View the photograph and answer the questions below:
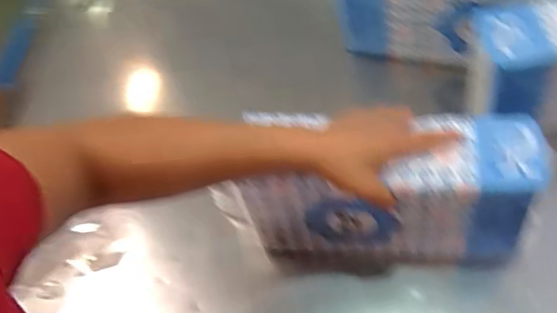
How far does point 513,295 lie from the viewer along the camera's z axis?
0.583 meters

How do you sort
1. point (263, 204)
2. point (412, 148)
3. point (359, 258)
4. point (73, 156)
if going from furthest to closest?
point (359, 258) > point (263, 204) > point (412, 148) > point (73, 156)

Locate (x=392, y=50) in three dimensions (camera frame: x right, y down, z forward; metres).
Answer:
(0.176, -0.162, 0.779)

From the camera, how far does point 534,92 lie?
59.7 cm

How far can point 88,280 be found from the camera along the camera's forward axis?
71.0 cm

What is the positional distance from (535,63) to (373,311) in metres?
0.351

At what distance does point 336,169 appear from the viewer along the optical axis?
1.561 feet

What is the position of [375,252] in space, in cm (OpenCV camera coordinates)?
(11.8, 11.6, 61.3)

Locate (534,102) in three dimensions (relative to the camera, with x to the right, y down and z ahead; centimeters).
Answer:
(32.5, -7.0, 61.3)

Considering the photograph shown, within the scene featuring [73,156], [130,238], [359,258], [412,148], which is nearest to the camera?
[73,156]

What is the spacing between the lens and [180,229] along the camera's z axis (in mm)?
689

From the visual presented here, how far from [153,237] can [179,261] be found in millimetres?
47

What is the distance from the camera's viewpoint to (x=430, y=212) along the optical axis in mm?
510

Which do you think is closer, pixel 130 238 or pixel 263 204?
pixel 263 204

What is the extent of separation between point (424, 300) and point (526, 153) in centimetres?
23.6

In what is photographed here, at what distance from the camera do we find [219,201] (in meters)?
0.712

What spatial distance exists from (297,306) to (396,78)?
395 mm

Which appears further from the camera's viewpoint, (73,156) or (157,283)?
(157,283)

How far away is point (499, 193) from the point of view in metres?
0.468

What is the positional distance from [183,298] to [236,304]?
2.60 inches

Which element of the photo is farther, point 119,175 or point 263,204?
point 263,204

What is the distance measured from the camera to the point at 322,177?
48.1 cm

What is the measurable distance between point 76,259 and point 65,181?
331 millimetres
